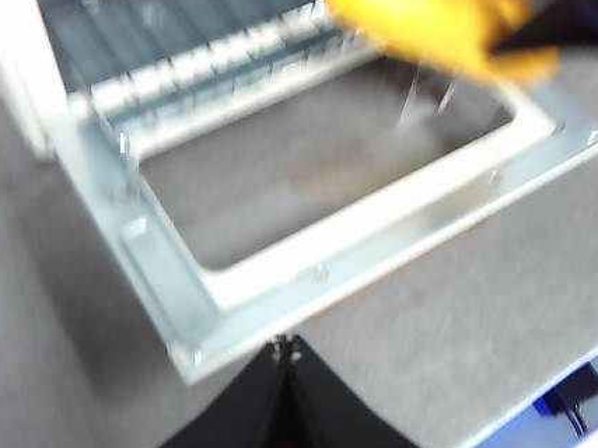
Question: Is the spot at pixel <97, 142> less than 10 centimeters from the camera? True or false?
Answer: false

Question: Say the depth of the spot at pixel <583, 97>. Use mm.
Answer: Looks like 462 millimeters.

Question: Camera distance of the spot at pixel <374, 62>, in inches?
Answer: Its depth is about 18.0 inches.

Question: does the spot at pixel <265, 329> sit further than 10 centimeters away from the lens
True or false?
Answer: true

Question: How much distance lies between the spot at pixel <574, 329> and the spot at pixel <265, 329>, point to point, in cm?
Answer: Approximately 19.2 centimeters.

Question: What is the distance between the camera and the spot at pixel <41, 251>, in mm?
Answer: Roughly 359 millimeters.

